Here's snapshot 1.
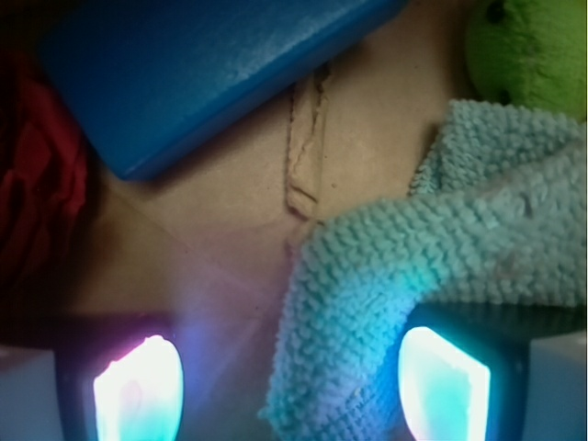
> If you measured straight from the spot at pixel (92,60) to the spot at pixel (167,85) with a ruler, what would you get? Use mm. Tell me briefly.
Around 18 millimeters, point to point.
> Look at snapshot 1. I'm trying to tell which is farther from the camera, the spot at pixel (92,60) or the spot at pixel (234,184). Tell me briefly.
The spot at pixel (234,184) is deeper.
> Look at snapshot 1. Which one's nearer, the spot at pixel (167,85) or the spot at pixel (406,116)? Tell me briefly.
The nearer one is the spot at pixel (167,85).
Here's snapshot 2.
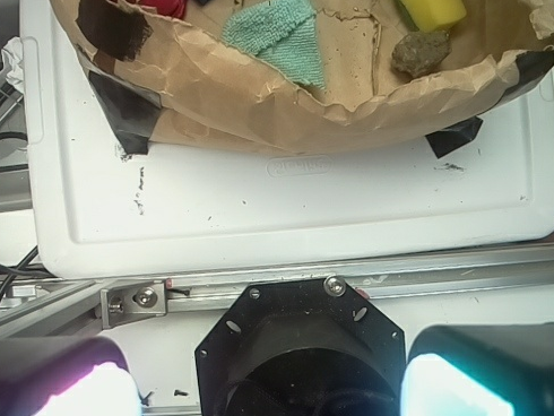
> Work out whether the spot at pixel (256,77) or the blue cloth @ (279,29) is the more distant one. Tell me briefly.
I'd go with the blue cloth @ (279,29).
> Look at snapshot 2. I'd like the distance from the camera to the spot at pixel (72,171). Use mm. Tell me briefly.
293 millimeters or so.
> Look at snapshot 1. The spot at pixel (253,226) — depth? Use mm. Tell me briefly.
The depth is 81 millimeters.
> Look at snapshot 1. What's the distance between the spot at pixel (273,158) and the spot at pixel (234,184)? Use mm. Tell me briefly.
It's about 13 millimeters.
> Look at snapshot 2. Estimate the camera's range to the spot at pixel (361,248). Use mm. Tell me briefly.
Somewhere near 294 millimeters.
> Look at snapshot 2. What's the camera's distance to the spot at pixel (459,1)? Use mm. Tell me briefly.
Roughly 268 millimeters.
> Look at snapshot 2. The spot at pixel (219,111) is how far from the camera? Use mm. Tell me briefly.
Looks like 179 millimeters.
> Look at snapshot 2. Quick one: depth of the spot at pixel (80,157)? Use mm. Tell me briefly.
Roughly 294 millimeters from the viewpoint.
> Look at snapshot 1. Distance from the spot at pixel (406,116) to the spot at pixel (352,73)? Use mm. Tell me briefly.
It comes to 19 millimeters.
